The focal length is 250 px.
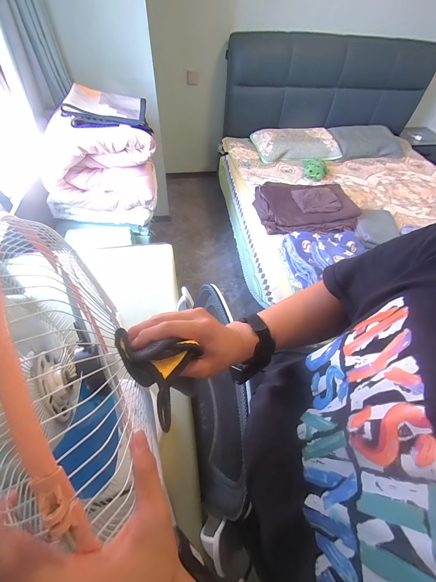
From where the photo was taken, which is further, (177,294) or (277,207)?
(277,207)

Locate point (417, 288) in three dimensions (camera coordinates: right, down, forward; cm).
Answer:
(17.8, -0.2, 22.1)

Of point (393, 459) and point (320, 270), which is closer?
point (393, 459)

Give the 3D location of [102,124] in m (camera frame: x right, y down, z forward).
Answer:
(-0.481, -0.694, 1.033)

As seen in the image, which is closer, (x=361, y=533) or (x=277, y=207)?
(x=361, y=533)

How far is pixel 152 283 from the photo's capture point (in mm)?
899

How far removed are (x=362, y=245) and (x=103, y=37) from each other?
1.676 metres

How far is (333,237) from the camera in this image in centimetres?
131.5

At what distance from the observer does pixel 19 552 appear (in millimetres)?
148

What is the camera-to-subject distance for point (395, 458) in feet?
0.576

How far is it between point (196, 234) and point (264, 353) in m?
1.773

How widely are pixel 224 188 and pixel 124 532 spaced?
2.042 m

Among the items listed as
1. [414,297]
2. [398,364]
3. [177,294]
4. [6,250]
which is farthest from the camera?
[177,294]

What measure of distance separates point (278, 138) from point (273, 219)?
0.900 meters

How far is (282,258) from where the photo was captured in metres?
1.325

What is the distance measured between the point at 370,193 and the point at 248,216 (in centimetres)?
91.2

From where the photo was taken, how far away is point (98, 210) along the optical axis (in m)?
1.229

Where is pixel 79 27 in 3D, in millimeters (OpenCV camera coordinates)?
(-660, -1255, 1183)

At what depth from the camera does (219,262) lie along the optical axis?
5.987 ft

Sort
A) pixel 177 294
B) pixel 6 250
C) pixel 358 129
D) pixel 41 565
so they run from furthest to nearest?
pixel 358 129 → pixel 177 294 → pixel 6 250 → pixel 41 565

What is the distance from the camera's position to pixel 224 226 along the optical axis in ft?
6.848

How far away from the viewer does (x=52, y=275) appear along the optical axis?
351 millimetres

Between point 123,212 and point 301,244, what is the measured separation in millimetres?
935
